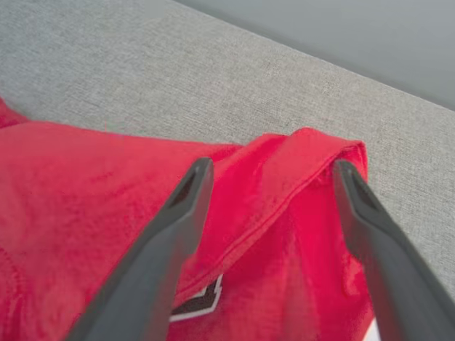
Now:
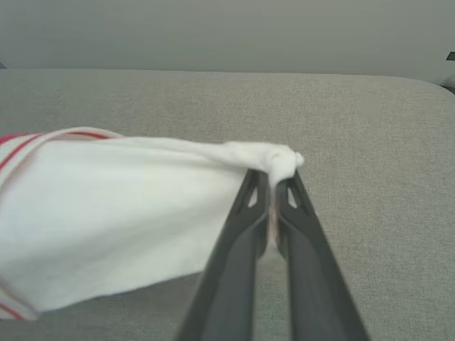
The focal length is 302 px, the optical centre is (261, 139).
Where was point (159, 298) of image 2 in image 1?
out of view
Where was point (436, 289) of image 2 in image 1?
out of view
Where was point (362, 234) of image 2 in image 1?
out of view
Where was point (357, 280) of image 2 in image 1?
out of view
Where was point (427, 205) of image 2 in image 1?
out of view
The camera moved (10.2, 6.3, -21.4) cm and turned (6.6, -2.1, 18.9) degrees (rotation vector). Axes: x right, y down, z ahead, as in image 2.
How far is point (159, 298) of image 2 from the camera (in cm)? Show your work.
In image 1: out of view, so can't triangulate
Depth by eye ≈ 27.8 cm
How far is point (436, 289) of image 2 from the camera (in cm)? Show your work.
In image 1: out of view, so can't triangulate
Depth by eye ≈ 27.8 cm
